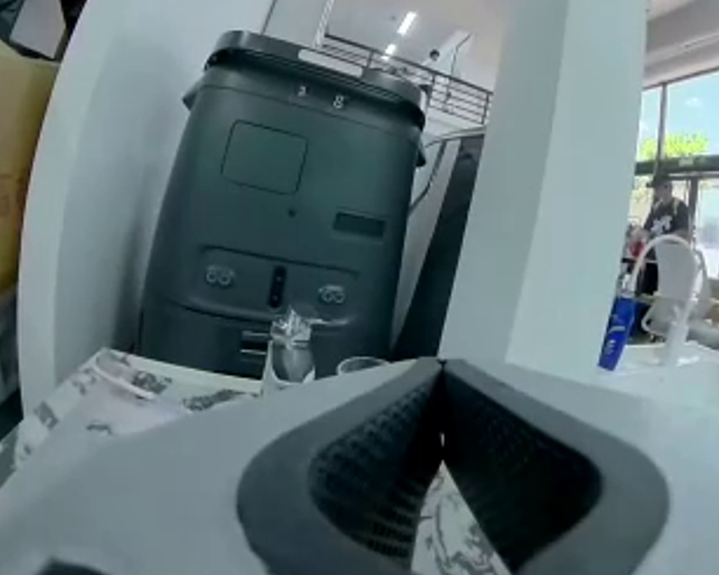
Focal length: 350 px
Q: Between the point at x=374, y=19 and the dark grey bin at x=285, y=207, what's the distance?
(A) 1.38 metres (B) 0.65 metres (C) 6.30 metres (D) 2.95 metres
A: (C)
Q: Between the point at x=252, y=271 and the point at x=414, y=249, what's the distance?
(A) 2.04 metres (B) 1.33 metres (C) 0.87 metres (D) 0.57 metres
A: (D)
Q: Between the point at x=475, y=106 and the point at x=652, y=113, what's the distance?
(A) 3.61 metres (B) 6.69 metres
A: (A)
